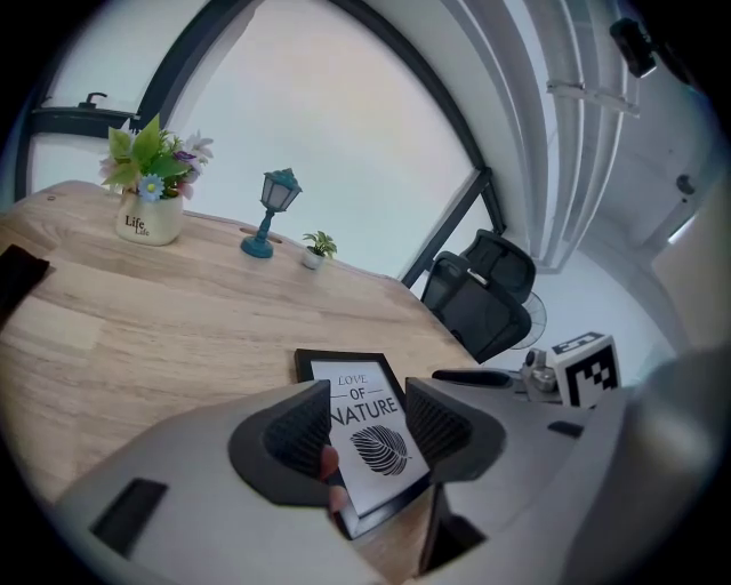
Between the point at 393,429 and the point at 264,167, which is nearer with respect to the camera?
the point at 393,429

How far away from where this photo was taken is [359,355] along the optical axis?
0.254m

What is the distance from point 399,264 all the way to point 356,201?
586mm

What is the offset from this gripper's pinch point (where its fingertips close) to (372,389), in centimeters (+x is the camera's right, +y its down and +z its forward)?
(-0.2, 7.9, 10.8)

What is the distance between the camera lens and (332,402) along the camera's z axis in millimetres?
170

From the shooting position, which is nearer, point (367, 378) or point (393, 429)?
point (393, 429)

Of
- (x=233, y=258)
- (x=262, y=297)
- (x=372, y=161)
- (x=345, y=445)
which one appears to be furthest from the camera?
(x=372, y=161)

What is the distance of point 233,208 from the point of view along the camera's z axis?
0.580m

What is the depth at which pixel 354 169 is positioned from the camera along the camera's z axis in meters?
0.718

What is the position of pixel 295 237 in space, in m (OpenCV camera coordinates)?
(-0.366, -0.282, 0.798)

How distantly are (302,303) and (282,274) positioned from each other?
88 mm

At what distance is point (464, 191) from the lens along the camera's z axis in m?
1.050

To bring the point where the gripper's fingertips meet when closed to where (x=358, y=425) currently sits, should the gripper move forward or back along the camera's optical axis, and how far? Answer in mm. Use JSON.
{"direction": "forward", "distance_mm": 52}

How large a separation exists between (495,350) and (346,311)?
1.855ft

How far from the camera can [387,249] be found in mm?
1125

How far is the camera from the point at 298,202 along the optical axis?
704mm

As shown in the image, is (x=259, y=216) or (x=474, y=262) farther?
(x=259, y=216)

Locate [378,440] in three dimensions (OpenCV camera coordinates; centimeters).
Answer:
(1.2, 16.6, 15.7)

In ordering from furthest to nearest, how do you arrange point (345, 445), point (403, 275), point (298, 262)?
point (403, 275) > point (298, 262) > point (345, 445)

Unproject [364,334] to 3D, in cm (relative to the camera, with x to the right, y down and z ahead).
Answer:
(-0.7, 8.1, 32.9)

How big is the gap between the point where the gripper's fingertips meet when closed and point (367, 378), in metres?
0.137

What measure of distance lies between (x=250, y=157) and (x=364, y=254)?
0.784m

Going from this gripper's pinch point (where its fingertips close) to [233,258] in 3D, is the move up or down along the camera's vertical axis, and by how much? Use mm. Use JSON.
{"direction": "up", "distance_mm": 118}

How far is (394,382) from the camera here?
9.66 inches

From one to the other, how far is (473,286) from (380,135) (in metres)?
0.816

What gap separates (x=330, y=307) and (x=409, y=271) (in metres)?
1.067

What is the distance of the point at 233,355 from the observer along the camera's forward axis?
0.151 m
